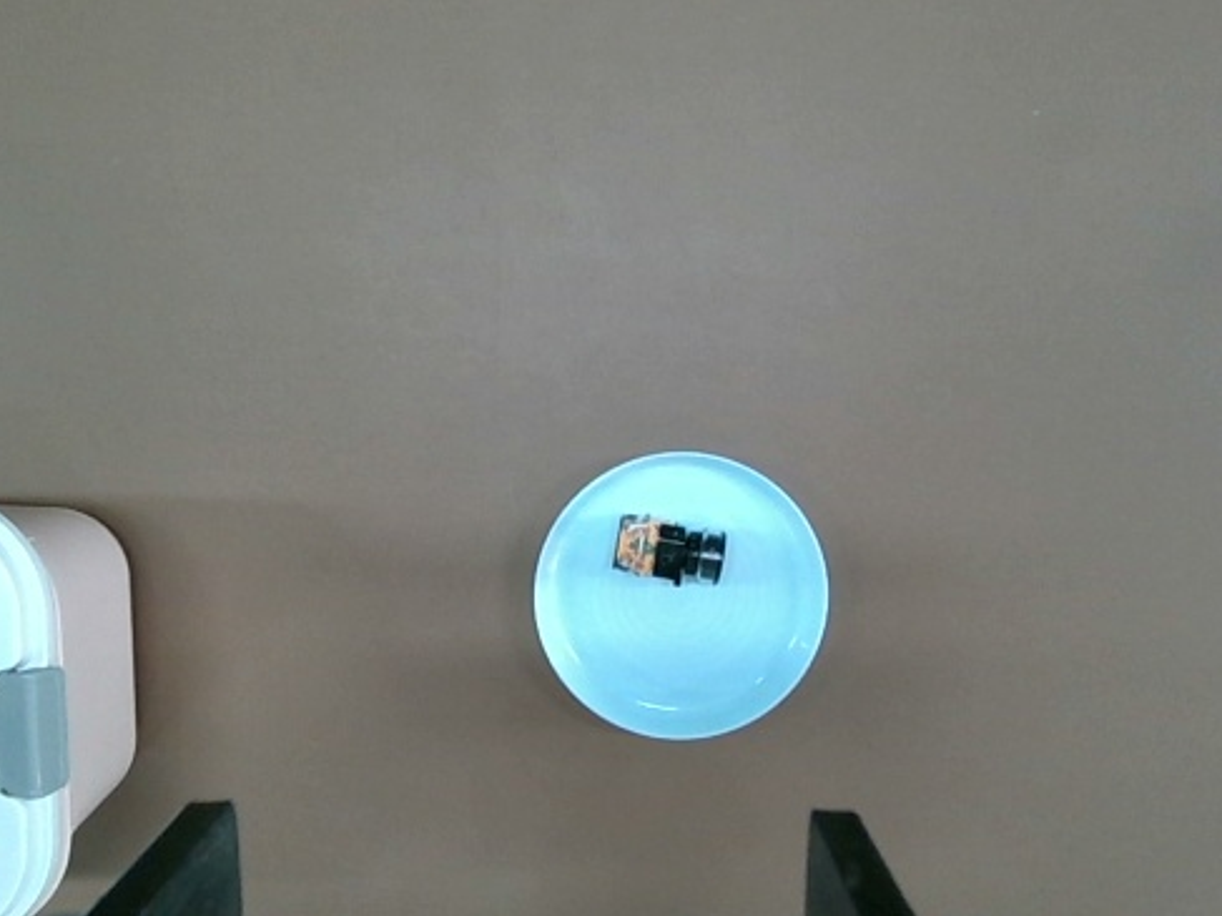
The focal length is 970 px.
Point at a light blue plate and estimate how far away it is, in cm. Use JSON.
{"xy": [676, 663], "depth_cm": 63.0}
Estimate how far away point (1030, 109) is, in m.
0.595
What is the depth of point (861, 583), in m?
0.627
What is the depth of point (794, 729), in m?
0.637
